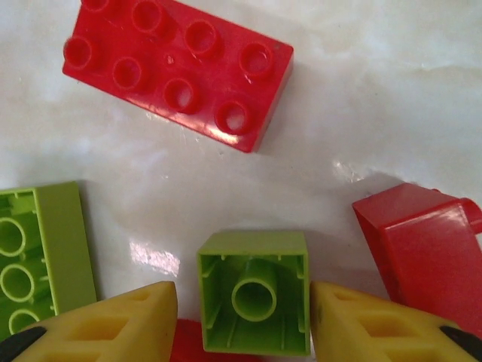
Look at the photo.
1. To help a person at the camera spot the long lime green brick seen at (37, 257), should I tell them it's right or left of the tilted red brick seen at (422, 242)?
left
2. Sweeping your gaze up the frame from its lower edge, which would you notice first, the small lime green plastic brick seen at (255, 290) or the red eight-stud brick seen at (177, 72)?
the small lime green plastic brick
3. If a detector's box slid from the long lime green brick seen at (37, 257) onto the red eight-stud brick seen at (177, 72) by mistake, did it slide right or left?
right
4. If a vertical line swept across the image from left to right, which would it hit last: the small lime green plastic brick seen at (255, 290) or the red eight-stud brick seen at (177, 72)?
the small lime green plastic brick
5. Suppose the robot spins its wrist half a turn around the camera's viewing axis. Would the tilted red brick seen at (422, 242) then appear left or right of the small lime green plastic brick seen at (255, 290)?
left
